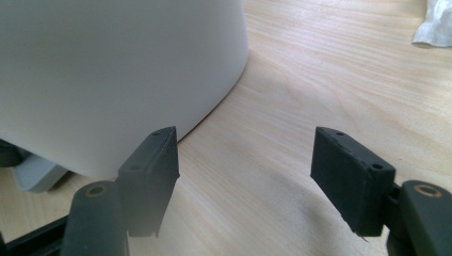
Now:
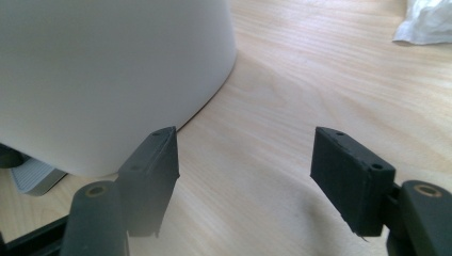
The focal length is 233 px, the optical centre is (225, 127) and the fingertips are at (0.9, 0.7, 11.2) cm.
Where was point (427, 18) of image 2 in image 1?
[449, 19]
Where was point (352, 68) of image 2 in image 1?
[370, 71]
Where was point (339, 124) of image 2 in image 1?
[358, 127]
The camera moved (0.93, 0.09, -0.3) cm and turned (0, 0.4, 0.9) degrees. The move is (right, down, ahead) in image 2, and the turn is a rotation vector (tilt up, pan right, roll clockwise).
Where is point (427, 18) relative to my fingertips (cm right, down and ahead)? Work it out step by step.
Match in image 1: (449, 19)
Lens distortion: small
With the camera's turn undone = (449, 19) rotated by (0, -0.4, -0.9) degrees = (444, 16)
Disparity in x = 444 - 427 = 17 px
Pixels from centre = 444 - 225 = 219 px
Depth = (focal length * move right - pixels from centre * move ahead) / disparity = (233 * 0.93 - 219 * (-0.3)) / 17 = (216.69 - (-65.7)) / 17 = 282.39 / 17 = 16.6 cm
Right of the camera ~ 14.5 cm
Down from the camera ~ -7.9 cm
From the fingertips = (right, down, depth) - fingertips = (14.5, -7.9, 16.6) - (0.9, 0.7, 11.2) = (13.6, -8.6, 5.4) cm
Between the fingers? no
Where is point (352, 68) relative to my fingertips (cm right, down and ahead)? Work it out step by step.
Match in image 1: (370, 71)
Lens distortion: small
With the camera's turn undone = (370, 71) rotated by (0, -0.4, -0.9) degrees = (367, 69)
Disparity in x = 367 - 352 = 15 px
Pixels from centre = 367 - 225 = 142 px
Depth = (focal length * move right - pixels from centre * move ahead) / disparity = (233 * 0.93 - 142 * (-0.3)) / 15 = (216.69 - (-42.6)) / 15 = 259.29 / 15 = 17.3 cm
Right of the camera = (x - centre x) * depth / focal length = (352 - 225) * 17.3 / 233 = 9.4 cm
Down from the camera = (y - centre y) * depth / focal length = (68 - 127) * 17.3 / 233 = -4.4 cm
From the fingertips = (right, down, depth) - fingertips = (9.4, -4.4, 17.3) - (0.9, 0.7, 11.2) = (8.5, -5.1, 6.1) cm
Between the fingers? no
